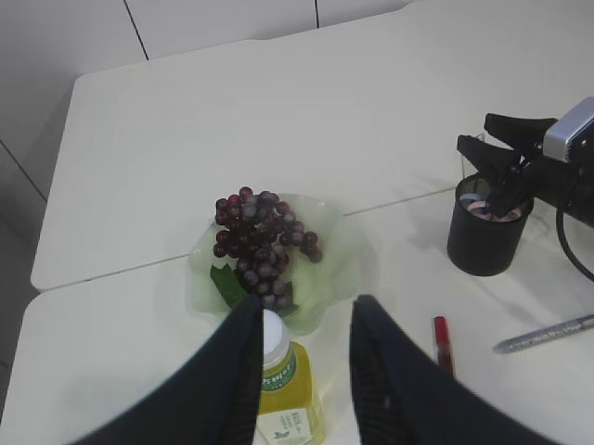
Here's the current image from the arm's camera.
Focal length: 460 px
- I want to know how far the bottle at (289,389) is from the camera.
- about 363 mm
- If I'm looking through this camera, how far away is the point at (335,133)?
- about 799 mm
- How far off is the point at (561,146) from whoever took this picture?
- about 419 mm
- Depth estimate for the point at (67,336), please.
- about 586 mm
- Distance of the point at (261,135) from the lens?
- about 819 mm
